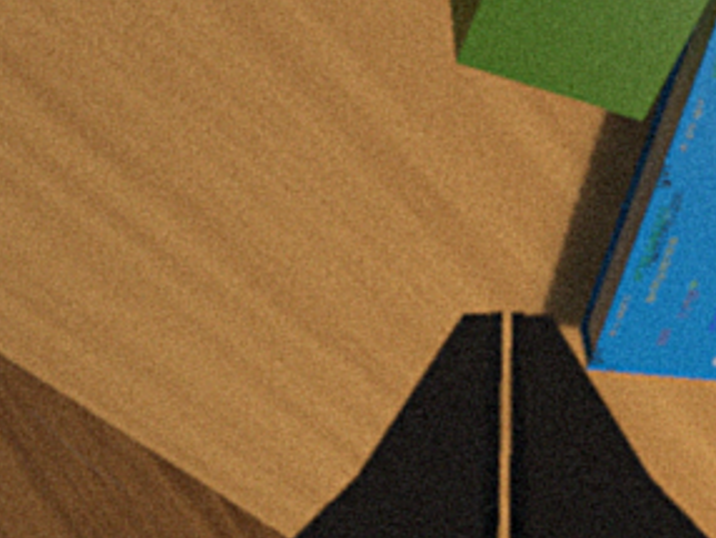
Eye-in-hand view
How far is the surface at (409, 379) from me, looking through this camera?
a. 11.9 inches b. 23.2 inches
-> a
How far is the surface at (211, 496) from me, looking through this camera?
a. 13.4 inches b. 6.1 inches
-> a
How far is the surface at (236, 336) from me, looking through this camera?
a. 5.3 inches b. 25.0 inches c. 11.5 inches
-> c
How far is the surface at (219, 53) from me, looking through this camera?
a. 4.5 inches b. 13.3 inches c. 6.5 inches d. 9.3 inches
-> d
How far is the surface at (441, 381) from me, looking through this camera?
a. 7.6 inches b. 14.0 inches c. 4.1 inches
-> c
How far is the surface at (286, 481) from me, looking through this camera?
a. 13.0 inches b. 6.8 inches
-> a
